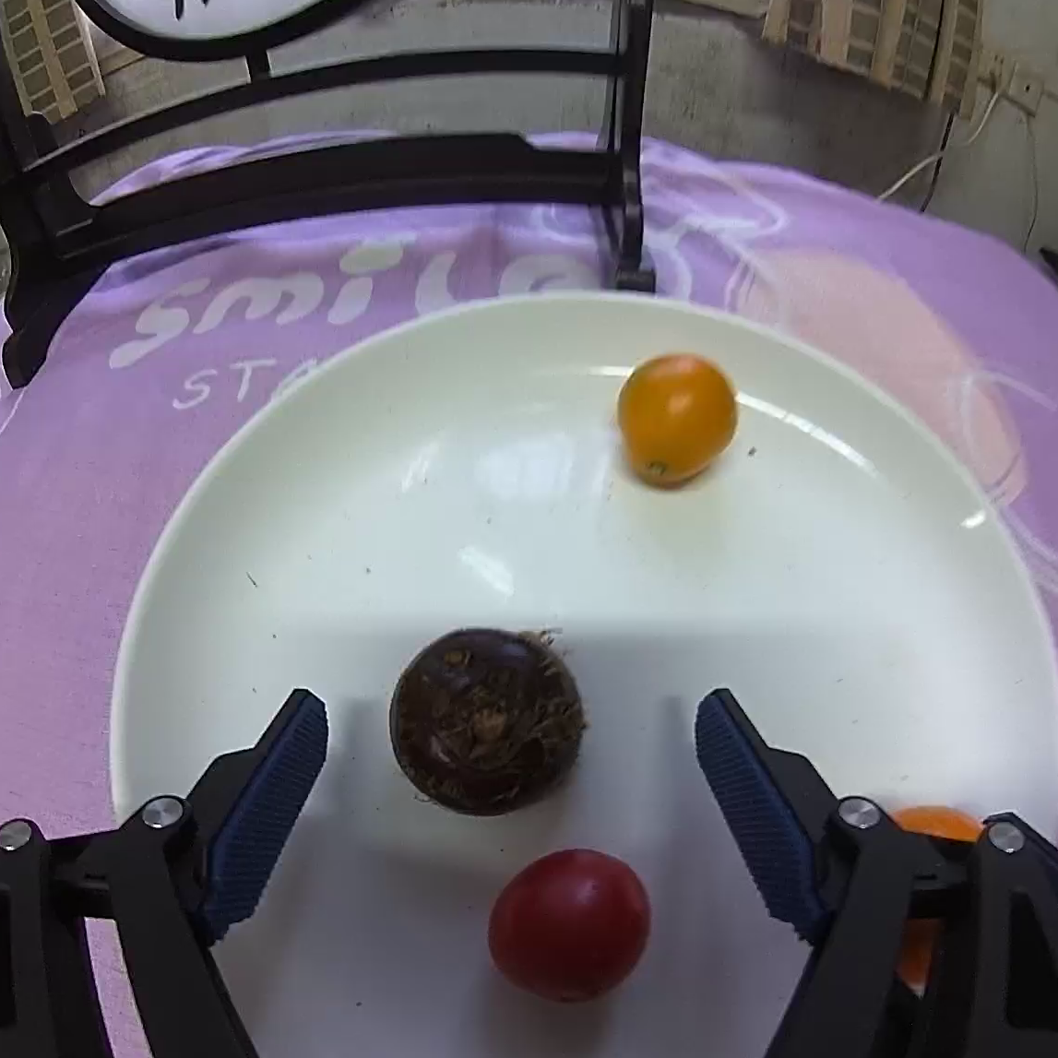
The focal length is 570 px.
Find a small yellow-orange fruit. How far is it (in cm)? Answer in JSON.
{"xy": [678, 420], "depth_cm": 15.3}
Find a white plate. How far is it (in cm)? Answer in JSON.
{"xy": [223, 517], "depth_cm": 14.2}
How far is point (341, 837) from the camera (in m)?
0.118
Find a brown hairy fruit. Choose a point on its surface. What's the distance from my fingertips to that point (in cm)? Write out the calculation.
Where the fingertips would meet: at (508, 699), depth ≈ 13.1 cm
Brown hairy fruit: at (485, 719), depth ≈ 11.2 cm
Forward = object depth - fingertip depth = 11.2 - 13.1 = -1.9 cm
Right of the fingertips ≈ -0.5 cm
Down from the fingertips ≈ -0.1 cm
Straight-line distance = sqrt(forward^2 + right^2 + down^2) = sqrt((-1.9)^2 + (-0.5)^2 + (-0.1)^2) = 2.0 cm
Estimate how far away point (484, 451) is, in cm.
17.7
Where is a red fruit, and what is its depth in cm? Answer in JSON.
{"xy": [570, 925], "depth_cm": 8.5}
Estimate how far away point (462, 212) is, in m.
0.266
